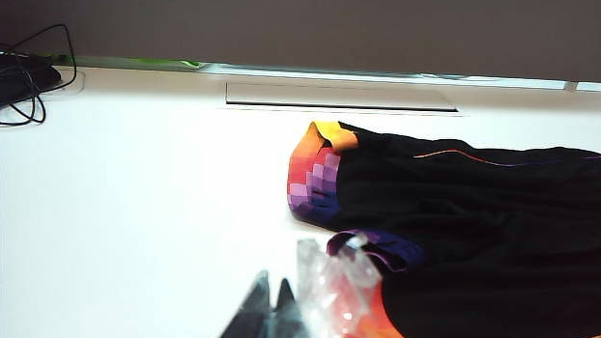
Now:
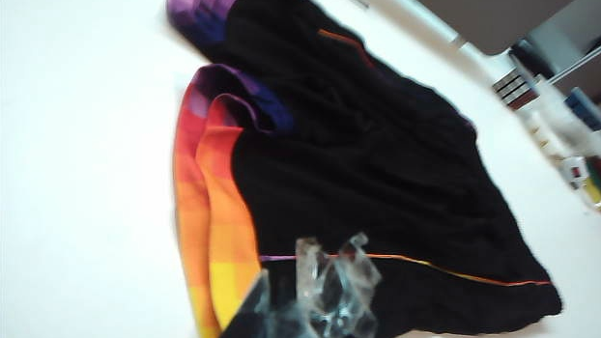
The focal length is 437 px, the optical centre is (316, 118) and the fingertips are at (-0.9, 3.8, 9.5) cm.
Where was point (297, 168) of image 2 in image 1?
[448, 290]
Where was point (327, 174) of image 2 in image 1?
[479, 283]
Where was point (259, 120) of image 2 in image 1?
[390, 262]
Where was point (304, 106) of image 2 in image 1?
[429, 231]
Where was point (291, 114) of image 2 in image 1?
[418, 244]
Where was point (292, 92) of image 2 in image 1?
[411, 223]
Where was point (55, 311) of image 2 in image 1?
out of view
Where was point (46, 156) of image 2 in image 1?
out of view
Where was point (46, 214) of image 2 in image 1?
out of view
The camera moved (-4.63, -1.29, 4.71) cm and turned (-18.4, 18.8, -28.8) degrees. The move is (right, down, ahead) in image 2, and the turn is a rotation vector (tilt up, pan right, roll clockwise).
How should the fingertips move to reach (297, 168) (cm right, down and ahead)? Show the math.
Match in image 1: (448, 290)
Lens distortion: small
Corrected for the turn = (448, 290) rotated by (18.4, -18.8, 28.8) degrees = (245, 148)
Shift in x = 245 − 297 = -52 px
Pixels from centre = 245 − 316 = -71 px
Depth = (focal length × move right − pixels from centre × move ahead) / shift = (437 × (-4.63) − (-71) × 4.71) / (-52) = (-2023.31 − (-334.41)) / (-52) = -1688.9 / (-52) = 32.5 cm
Right of the camera = (x − centre x) × depth / focal length = (297 − 316) × 32.5 / 437 = -1.4 cm
Down from the camera = (y − centre y) × depth / focal length = (168 − 118) × 32.5 / 437 = 3.7 cm
From the fingertips = (right, down, depth) − fingertips = (-1.4, 3.7, 32.5) − (-0.9, 3.8, 9.5) = (-0.5, -0.1, 23.0) cm
Is that point where the fingertips would close? no
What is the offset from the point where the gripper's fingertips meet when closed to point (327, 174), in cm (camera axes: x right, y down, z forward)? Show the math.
Match in image 1: (479, 283)
Lens distortion: small
Corrected for the turn = (479, 283) rotated by (18.4, -18.8, 28.8) degrees = (272, 153)
Shift in x = 272 − 327 = -55 px
Pixels from centre = 272 − 316 = -44 px
Depth = (focal length × move right − pixels from centre × move ahead) / shift = (437 × (-4.63) − (-44) × 4.71) / (-55) = (-2023.31 − (-207.24)) / (-55) = -1816.07 / (-55) = 33.0 cm
Right of the camera = (x − centre x) × depth / focal length = (327 − 316) × 33.0 / 437 = 0.8 cm
Down from the camera = (y − centre y) × depth / focal length = (174 − 118) × 33.0 / 437 = 4.2 cm
From the fingertips = (right, down, depth) − fingertips = (0.8, 4.2, 33.0) − (-0.9, 3.8, 9.5) = (1.7, 0.4, 23.5) cm
Is that point where the fingertips would close? no
